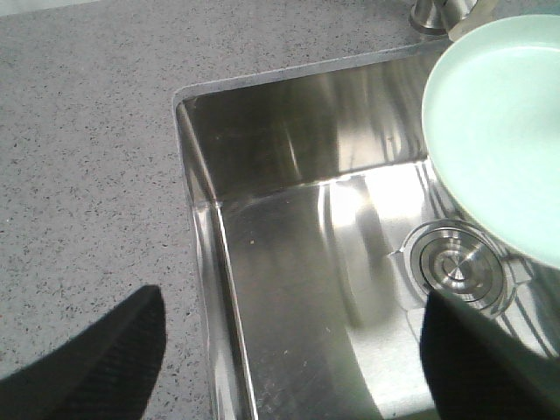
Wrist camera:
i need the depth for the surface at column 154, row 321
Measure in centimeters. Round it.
11 centimeters
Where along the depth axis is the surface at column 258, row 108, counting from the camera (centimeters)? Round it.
47 centimeters
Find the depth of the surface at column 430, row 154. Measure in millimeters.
289 millimeters
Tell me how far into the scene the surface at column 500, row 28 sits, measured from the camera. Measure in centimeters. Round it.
33 centimeters
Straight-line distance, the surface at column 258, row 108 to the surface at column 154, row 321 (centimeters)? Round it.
38 centimeters
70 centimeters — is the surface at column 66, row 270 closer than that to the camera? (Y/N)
Y
